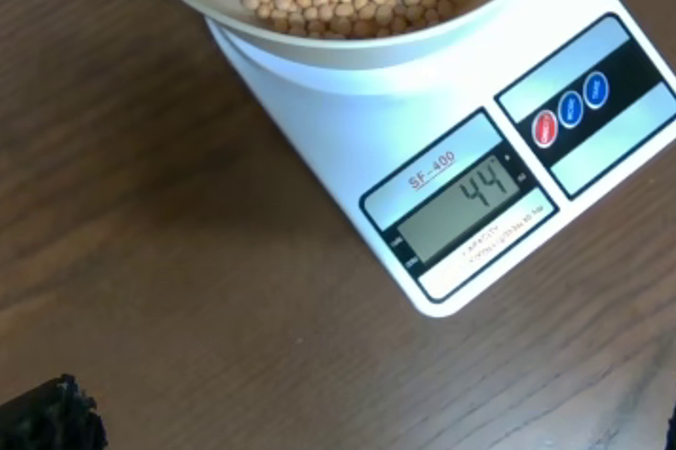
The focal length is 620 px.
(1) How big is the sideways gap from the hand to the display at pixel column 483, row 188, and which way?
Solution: Close to 4.0 cm to the right.
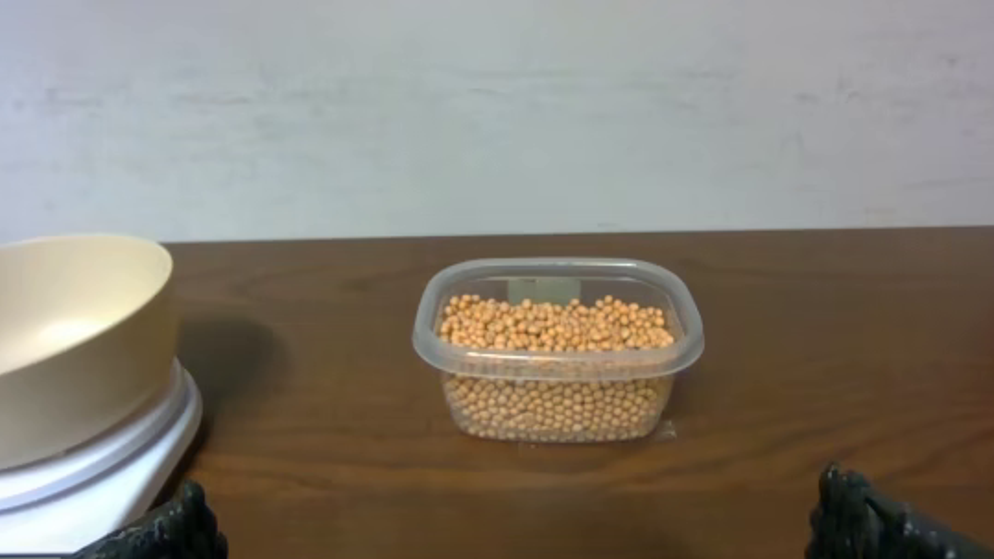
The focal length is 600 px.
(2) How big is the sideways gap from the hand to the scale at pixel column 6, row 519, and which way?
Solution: Close to 23.8 cm to the left.
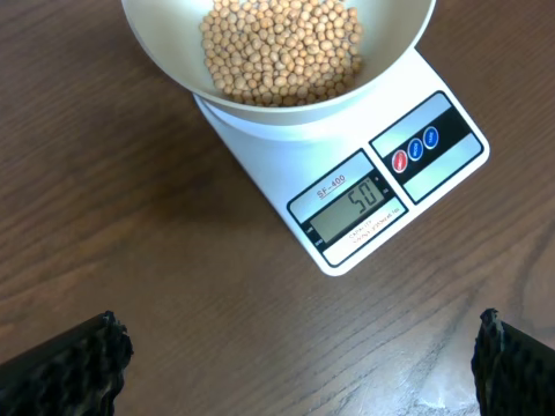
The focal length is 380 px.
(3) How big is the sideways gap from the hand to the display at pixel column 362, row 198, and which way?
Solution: Close to 4.0 cm to the right.
